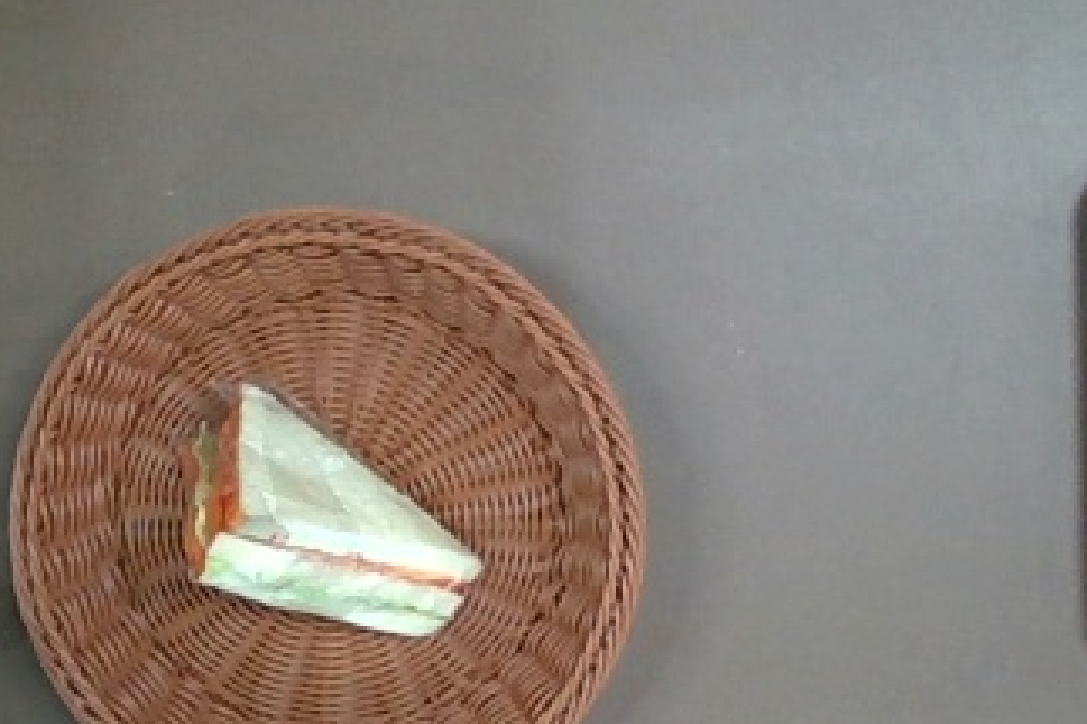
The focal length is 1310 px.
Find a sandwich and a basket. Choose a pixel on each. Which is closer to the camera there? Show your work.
Sandwich: pixel (318, 520), depth ≈ 54.5 cm
Basket: pixel (496, 698), depth ≈ 63.4 cm
Comparison: 54.5 < 63.4
Closer: sandwich
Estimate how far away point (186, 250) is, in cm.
58.9
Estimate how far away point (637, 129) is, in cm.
64.2
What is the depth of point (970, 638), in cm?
65.9
